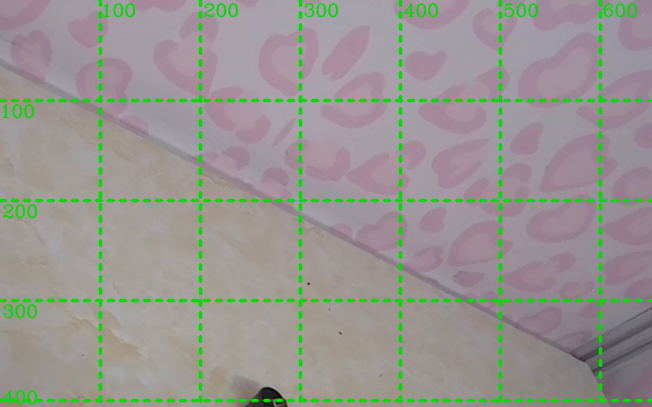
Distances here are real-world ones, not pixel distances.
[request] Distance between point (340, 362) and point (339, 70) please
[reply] ~268mm.
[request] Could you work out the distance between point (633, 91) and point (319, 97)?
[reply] ~308mm.
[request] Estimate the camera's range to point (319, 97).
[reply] ~616mm.
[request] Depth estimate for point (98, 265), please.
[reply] ~407mm.
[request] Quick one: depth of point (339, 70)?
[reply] ~603mm.
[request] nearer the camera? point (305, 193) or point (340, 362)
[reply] Point (340, 362).
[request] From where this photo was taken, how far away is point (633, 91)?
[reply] ~694mm.
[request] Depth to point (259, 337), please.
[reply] ~484mm.
